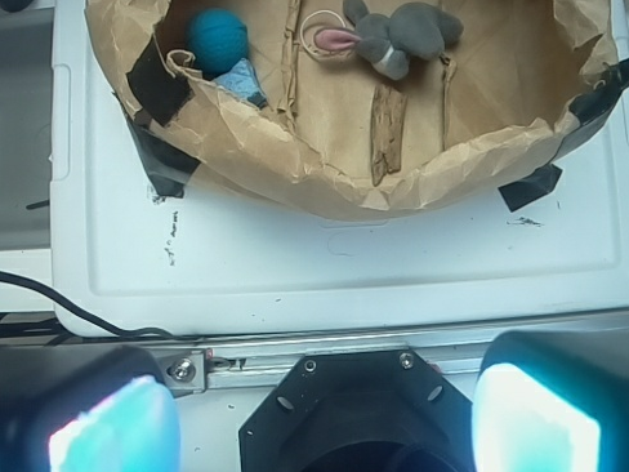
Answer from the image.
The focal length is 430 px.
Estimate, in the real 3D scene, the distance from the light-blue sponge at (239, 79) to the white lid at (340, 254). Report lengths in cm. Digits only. 12.9
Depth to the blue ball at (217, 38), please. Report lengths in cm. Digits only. 24.9
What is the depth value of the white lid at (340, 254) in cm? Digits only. 27.7
